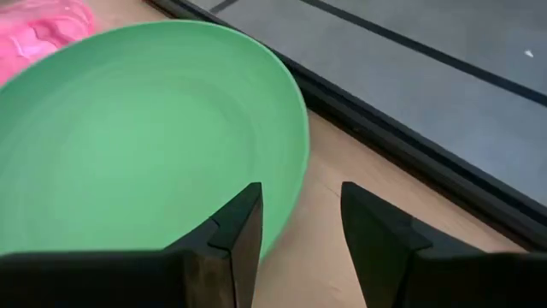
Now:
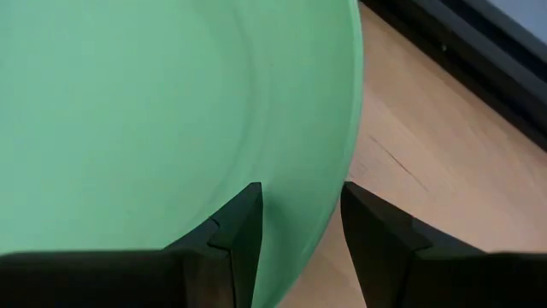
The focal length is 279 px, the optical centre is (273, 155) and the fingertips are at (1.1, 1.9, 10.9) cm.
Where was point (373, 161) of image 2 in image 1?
[317, 193]
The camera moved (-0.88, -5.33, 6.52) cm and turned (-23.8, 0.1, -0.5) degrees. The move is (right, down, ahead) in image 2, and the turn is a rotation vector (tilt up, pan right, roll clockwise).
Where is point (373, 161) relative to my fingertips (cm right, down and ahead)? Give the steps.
In image 1: (317, 193)
Lens distortion: small
Corrected for the turn = (317, 193) rotated by (23.8, -0.1, 0.5) degrees = (318, 75)
Disparity in y = 75 - 161 = -86 px
Pixels from centre = 75 - 155 = -80 px
Depth = (focal length · move down - pixels from centre · move ahead) / disparity = (279 · (-5.33) - (-80) · 6.52) / (-86) = (-1487.07 - (-521.6)) / (-86) = -965.47 / (-86) = 11.2 cm
Right of the camera = (x - centre x) · depth / focal length = (373 - 273) · 11.2 / 279 = 4.0 cm
Down from the camera = (y - centre y) · depth / focal length = (161 - 155) · 11.2 / 279 = 0.2 cm
Offset = (right, down, depth) - fingertips = (4.0, 0.2, 11.2) - (1.1, 1.9, 10.9) = (2.9, -1.7, 0.3) cm
Would the fingertips close on that exact spot? maybe
